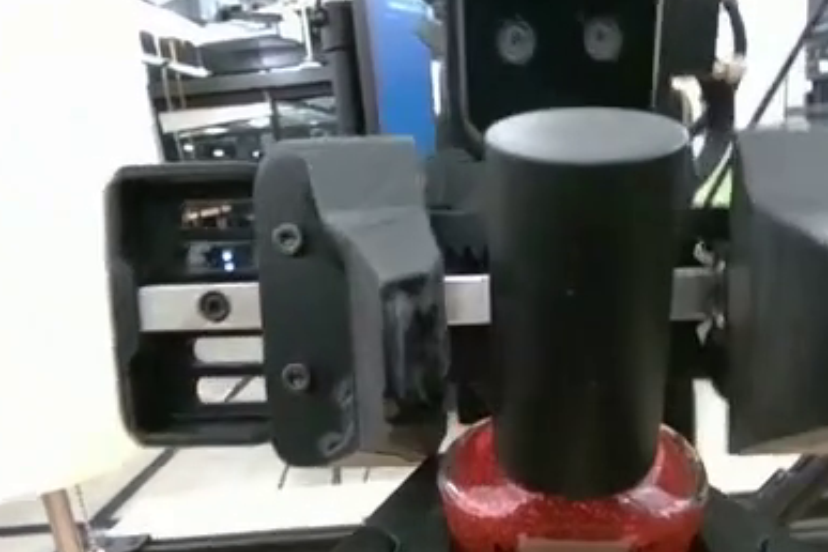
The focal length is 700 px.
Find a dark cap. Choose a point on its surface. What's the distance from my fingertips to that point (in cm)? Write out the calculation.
Where the fingertips would meet: at (551, 466), depth ≈ 11.0 cm
Dark cap: at (589, 165), depth ≈ 5.4 cm
Ahead = object depth - fingertip depth = 5.4 - 11.0 = -5.6 cm
Right of the fingertips ≈ -0.2 cm
Down from the fingertips ≈ -3.3 cm
Total distance = √(ahead² + right² + down²) = √((-5.6)² + (-0.2)² + (-3.3)²) = 6.5 cm
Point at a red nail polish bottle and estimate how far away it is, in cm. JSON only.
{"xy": [574, 491], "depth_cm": 6.7}
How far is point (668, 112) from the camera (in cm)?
15.7
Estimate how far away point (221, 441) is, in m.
0.140
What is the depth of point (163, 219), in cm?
14.6
